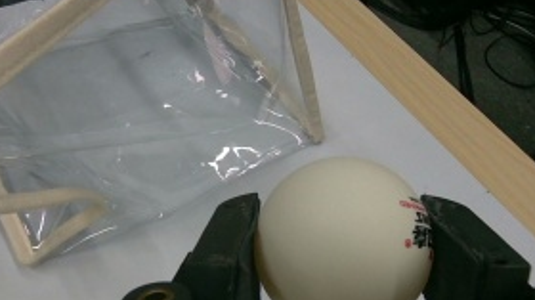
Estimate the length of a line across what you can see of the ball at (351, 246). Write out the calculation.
Physical span ~ 3.7 cm
Edges: (256, 246), (430, 246)
Apparent span = 430 - 256 = 174 px
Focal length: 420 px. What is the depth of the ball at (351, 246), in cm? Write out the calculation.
Depth = focal length * physical span / apparent span = 420 * 3.7 / 174 = 8.9 cm
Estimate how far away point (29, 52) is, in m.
0.152
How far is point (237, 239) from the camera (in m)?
0.081
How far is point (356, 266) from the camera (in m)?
0.081
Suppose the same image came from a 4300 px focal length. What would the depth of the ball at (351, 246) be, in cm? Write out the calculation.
Depth = focal length * physical span / apparent span = 4300 * 3.7 / 174 = 91.4 cm
